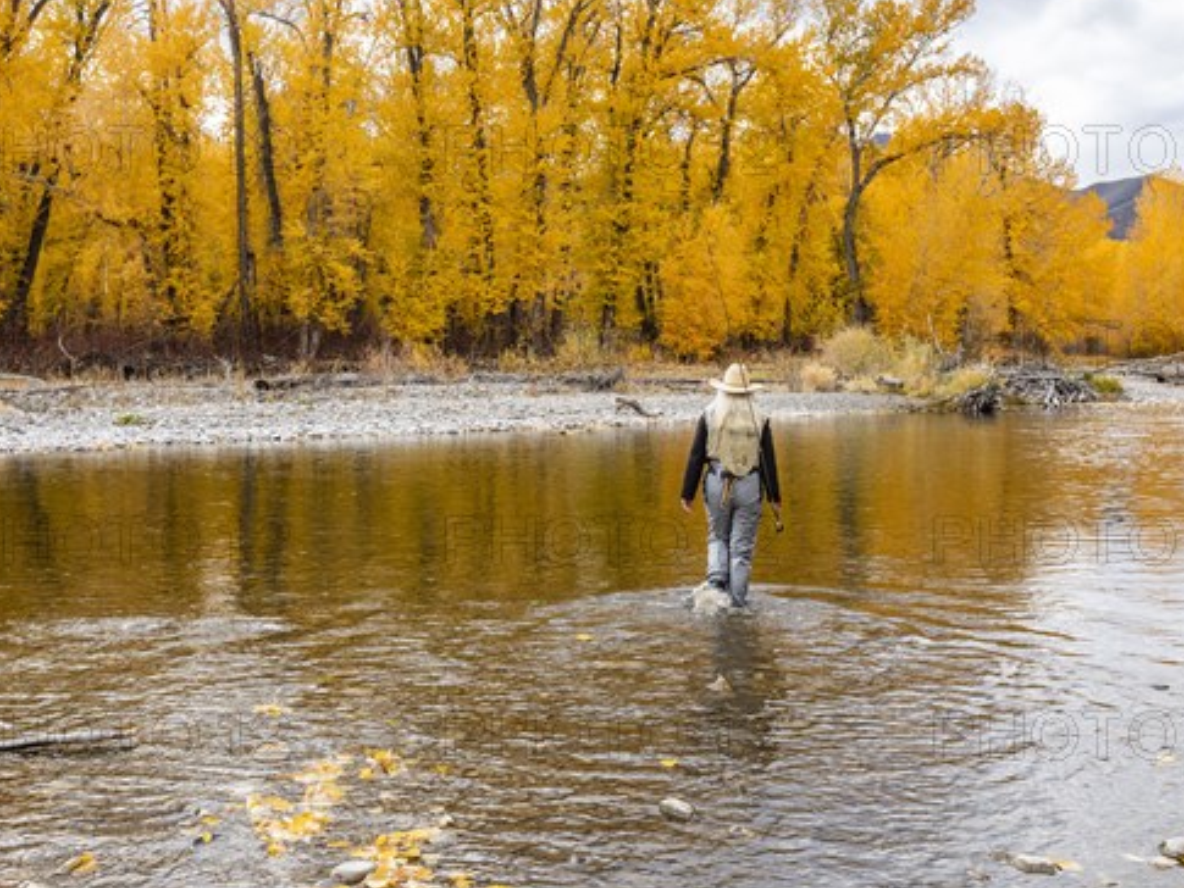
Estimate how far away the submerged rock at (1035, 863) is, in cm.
543.4
